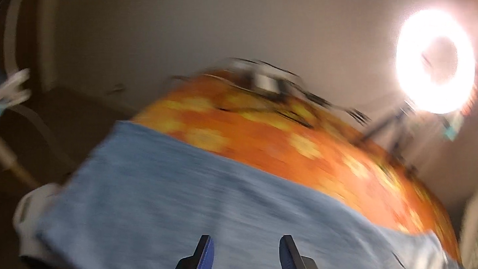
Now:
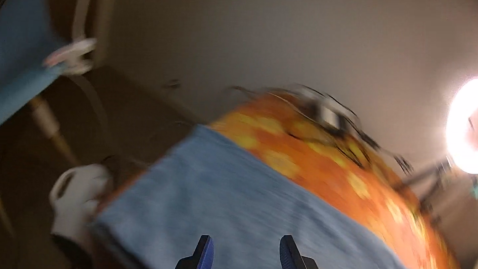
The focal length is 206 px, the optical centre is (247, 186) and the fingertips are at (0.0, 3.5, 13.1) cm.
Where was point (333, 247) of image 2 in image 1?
[272, 217]
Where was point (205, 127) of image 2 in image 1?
[125, 122]
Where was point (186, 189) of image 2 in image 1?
[106, 186]
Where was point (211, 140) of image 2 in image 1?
[132, 133]
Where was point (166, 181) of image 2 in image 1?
[89, 182]
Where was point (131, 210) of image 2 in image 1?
[59, 215]
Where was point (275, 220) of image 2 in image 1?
[195, 198]
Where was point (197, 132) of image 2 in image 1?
[118, 128]
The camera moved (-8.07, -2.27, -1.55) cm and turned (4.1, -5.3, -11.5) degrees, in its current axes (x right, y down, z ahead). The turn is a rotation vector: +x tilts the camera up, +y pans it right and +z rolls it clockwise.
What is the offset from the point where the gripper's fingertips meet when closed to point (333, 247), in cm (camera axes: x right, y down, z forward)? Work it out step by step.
Match in image 1: (272, 217)
Lens distortion: too large to triangulate
Depth ≈ 27.4 cm
Right of the camera ≈ 12.7 cm
Down from the camera ≈ 9.0 cm
Offset = (right, down, depth) - fingertips = (12.7, 9.0, 27.4) - (0.0, 3.5, 13.1) = (12.7, 5.5, 14.3) cm
Between the fingers? no
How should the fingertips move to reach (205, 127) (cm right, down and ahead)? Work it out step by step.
Match in image 1: (125, 122)
Lens distortion: too large to triangulate
Depth ≈ 32.2 cm
Right of the camera ≈ -6.9 cm
Down from the camera ≈ -9.6 cm
Offset = (right, down, depth) - fingertips = (-6.9, -9.6, 32.2) - (0.0, 3.5, 13.1) = (-6.9, -13.1, 19.1) cm
Between the fingers? no
